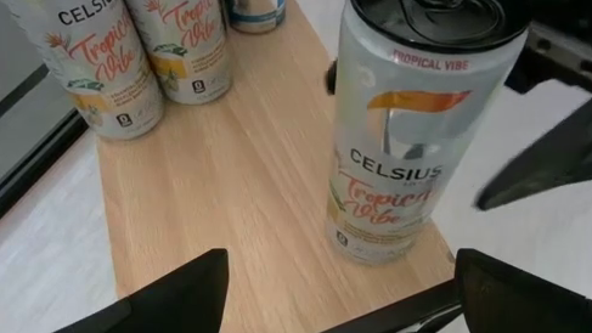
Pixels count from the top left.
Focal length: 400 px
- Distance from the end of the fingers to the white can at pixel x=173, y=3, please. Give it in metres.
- ~0.194 metres
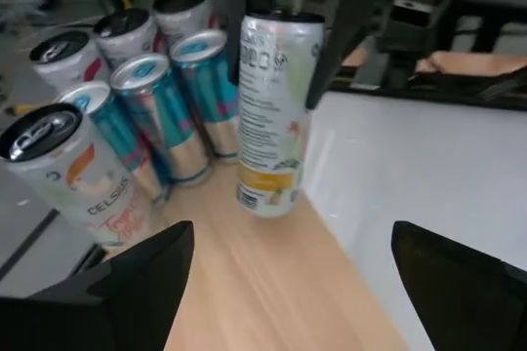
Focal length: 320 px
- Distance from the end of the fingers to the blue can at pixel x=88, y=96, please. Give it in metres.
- ~0.231 metres
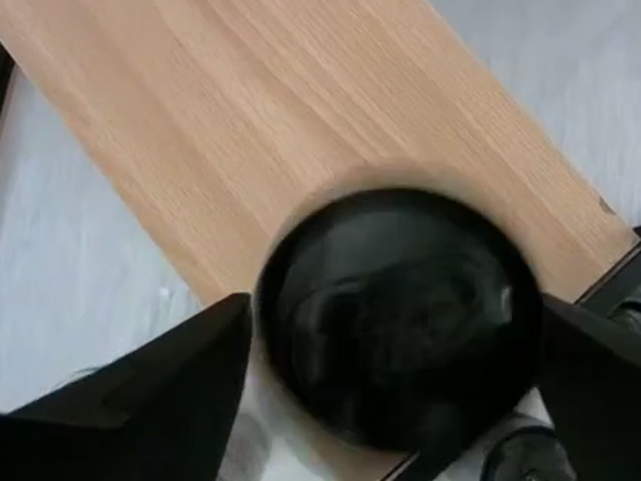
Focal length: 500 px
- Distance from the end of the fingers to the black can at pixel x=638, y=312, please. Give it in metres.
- ~0.195 metres
